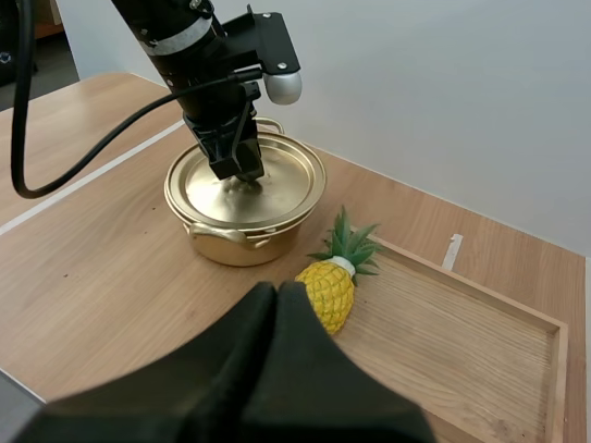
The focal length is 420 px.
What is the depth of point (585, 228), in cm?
52.7
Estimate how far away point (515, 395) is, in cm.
37.9
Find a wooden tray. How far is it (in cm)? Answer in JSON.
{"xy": [480, 358], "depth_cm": 40.4}
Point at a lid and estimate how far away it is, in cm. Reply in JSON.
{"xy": [288, 189], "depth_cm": 46.1}
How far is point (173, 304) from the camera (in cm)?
41.6
